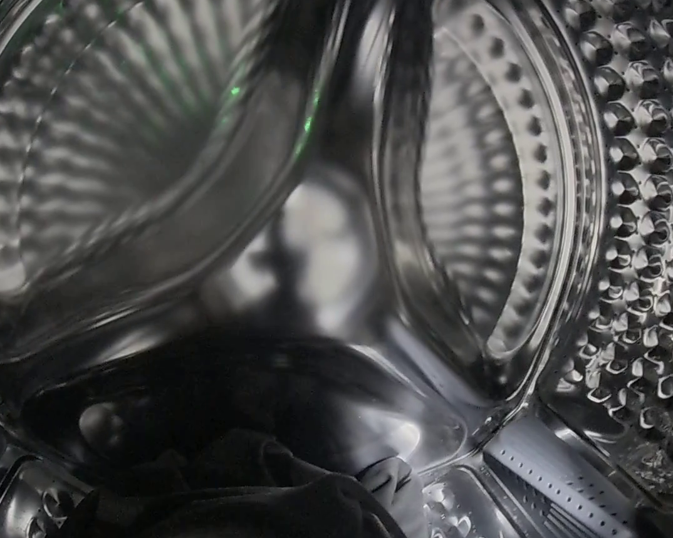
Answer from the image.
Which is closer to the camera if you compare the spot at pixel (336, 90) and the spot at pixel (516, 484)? spot at pixel (336, 90)
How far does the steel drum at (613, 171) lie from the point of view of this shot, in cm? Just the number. 21.0
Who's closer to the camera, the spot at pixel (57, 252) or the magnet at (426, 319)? Magnet not visible
